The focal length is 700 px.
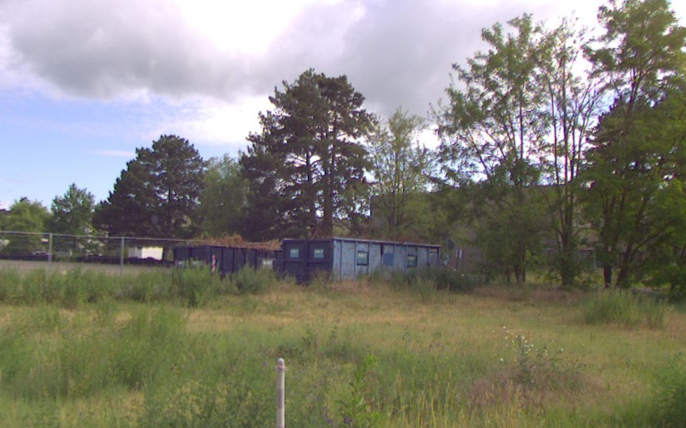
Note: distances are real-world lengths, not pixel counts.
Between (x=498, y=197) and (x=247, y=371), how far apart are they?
2174 cm

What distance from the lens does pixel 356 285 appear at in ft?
70.8

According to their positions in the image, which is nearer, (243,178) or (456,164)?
(456,164)

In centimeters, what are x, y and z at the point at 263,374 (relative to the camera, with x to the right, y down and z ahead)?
(-87, 170, 753)

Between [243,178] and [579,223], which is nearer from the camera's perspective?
[579,223]

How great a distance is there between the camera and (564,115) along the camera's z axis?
24.3m

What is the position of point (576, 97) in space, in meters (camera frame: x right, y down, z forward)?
(7.27, -3.49, 23.49)

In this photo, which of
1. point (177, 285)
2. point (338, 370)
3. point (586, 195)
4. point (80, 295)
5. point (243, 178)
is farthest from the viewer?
point (243, 178)

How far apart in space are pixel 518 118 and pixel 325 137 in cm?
3728

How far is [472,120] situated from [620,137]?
18.0ft

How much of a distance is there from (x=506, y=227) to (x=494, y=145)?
6568mm

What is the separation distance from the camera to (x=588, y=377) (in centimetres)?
739

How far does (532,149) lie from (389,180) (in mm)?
33447

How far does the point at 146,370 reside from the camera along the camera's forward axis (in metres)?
6.76

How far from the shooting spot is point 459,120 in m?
26.8

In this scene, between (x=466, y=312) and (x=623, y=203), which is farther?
(x=623, y=203)

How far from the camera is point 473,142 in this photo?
86.7 ft

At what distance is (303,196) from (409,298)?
130 ft

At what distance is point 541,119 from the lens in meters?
29.4

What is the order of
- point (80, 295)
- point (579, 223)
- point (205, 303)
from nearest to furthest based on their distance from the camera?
point (80, 295) → point (205, 303) → point (579, 223)

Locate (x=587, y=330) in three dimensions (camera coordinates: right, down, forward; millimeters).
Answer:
(4953, 2312, 14896)

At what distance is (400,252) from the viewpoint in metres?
26.4

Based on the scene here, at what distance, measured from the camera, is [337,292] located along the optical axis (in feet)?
65.3
